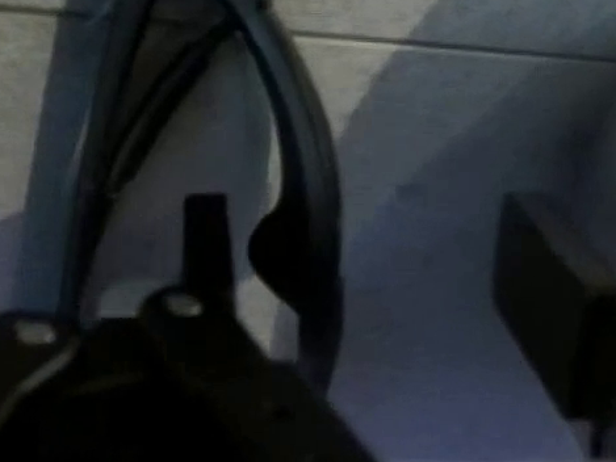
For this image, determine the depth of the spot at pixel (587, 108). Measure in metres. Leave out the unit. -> 0.247
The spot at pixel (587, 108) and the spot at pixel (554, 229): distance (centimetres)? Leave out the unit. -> 10.1
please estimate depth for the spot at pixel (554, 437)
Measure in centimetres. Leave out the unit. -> 29.6
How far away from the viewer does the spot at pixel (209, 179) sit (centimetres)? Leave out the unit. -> 18.8
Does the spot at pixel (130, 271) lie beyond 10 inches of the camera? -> No.
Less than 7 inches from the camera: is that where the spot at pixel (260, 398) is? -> Yes.
